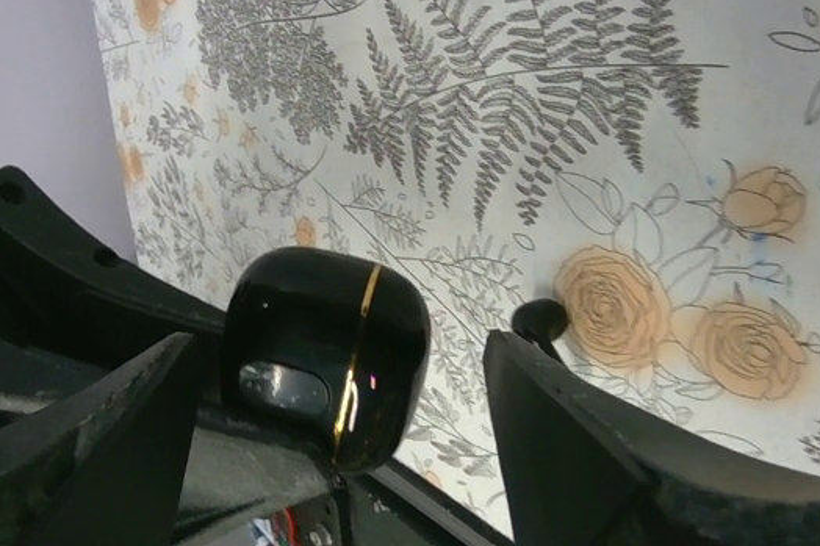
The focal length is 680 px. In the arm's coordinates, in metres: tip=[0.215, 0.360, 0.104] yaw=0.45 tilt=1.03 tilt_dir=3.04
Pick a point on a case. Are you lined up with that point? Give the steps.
Case: at (329, 376)
Spot straight below the gripper: (340, 348)
Gap right in the image ≈ 0.007 m
Gap up in the image ≈ -0.001 m
Image right, in the arm's axes = (cos(yaw), sin(yaw)) = (cos(0.45), sin(0.45)) = (0.900, 0.435)
Image up, in the arm's axes = (-sin(yaw), cos(yaw)) = (-0.435, 0.900)
Move = gap right · image right + gap up · image up = 0.007 · (0.900, 0.435) + (-0.001) · (-0.435, 0.900) = (0.007, 0.002) m
New position = tip + move = (0.215, 0.360) + (0.007, 0.002) = (0.222, 0.362) m
Length of the move = √(0.007² + 0.002²) = 0.007 m
Lined up (within 0.02 m)? 0.007 < 0.02, so yes
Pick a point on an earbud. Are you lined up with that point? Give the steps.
Earbud: at (540, 324)
Spot straight below the gripper: (340, 348)
Gap right in the image ≈ -0.014 m, ignoring height (the point only appears right of the landing spot because of the viewpoint)
Gap up in the image ≈ -0.027 m, ignoring height (the point only appears above the landing spot because of the viewpoint)
Image right, in the arm's axes = (cos(yaw), sin(yaw)) = (cos(0.45), sin(0.45)) = (0.900, 0.435)
Image up, in the arm's axes = (-sin(yaw), cos(yaw)) = (-0.435, 0.900)
Move = gap right · image right + gap up · image up = -0.014 · (0.900, 0.435) + (-0.027) · (-0.435, 0.900) = (-0.001, -0.030) m
New position = tip + move = (0.215, 0.360) + (-0.001, -0.030) = (0.214, 0.330) m
Length of the move = √((-0.001)² + (-0.030)²) = 0.030 m
Lined up (within 0.02 m)? 0.030 ≥ 0.02, so no
